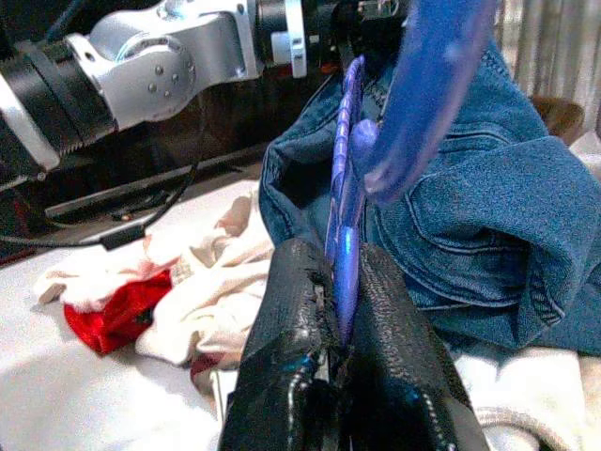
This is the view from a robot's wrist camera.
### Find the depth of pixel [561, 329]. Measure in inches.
9 in

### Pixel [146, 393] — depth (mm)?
313 mm

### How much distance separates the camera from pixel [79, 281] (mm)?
432 mm

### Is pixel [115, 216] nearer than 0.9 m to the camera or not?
yes

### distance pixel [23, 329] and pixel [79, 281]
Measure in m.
0.08 m

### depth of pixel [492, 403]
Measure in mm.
193 mm

